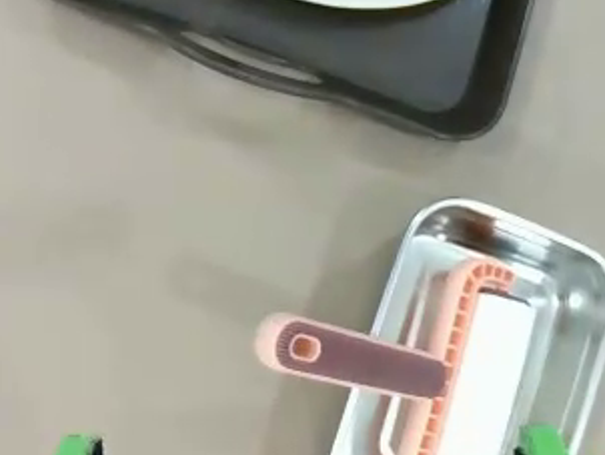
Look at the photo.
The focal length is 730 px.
1. How far apart are the spot at pixel (53, 445) and the spot at pixel (557, 183) in real space, point to point (metres)?
roughly 0.331 m
2. Tell me the depth offset from the spot at pixel (53, 445) to the spot at pixel (557, 183). Report lengths in metres.
roughly 0.057 m
3. Less than 0.8 m from the camera: is that where the spot at pixel (271, 215) is?
yes
4. Quick one: depth of the spot at pixel (527, 319) (metres)?
roughly 0.370 m
5. Between the spot at pixel (211, 353) and the spot at pixel (527, 319), what's the distance (metres)?
roughly 0.170 m
6. How far does the camera sit from the spot at pixel (497, 77) (metres)?
roughly 0.403 m
7. What depth would a depth sensor at the camera report for the spot at pixel (121, 267) (metres)?
roughly 0.385 m
8. Depth estimate for the spot at pixel (211, 353), please. Report lengths in metres.
roughly 0.387 m
